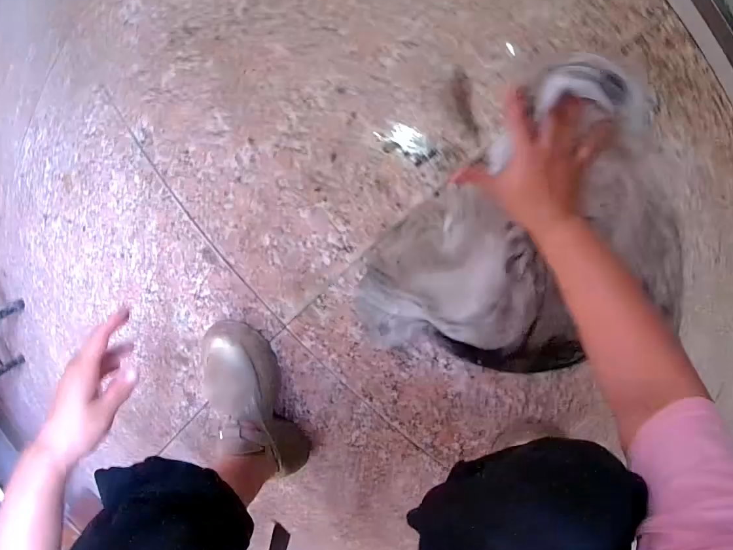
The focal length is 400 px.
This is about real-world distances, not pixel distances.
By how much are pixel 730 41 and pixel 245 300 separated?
0.624 metres

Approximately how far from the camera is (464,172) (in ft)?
1.250

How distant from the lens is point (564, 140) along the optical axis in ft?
1.082

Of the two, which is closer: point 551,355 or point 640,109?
point 640,109

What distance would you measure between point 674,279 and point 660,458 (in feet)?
0.893

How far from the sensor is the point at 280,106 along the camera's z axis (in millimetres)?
401

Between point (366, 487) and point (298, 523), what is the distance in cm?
20.9

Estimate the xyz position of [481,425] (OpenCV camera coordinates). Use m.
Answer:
(0.144, 0.201, 0.490)

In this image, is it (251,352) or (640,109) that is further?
(251,352)

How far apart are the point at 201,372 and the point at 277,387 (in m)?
0.137

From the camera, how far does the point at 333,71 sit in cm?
37.6

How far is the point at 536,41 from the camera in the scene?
1.052 feet

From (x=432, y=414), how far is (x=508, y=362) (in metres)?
0.127

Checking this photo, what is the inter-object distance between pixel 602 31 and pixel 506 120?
0.481ft

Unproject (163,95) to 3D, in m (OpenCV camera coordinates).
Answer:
(-0.271, -0.214, 0.426)

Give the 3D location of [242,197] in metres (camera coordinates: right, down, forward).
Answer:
(-0.148, -0.087, 0.448)

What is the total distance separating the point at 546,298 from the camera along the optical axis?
1.309ft

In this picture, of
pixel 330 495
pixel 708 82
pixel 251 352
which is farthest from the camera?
pixel 330 495

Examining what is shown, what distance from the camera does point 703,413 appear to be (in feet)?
0.631

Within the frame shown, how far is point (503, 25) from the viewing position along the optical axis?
0.322m

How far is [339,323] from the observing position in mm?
476

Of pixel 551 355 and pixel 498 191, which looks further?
pixel 551 355

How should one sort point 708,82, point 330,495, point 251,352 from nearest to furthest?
1. point 708,82
2. point 251,352
3. point 330,495
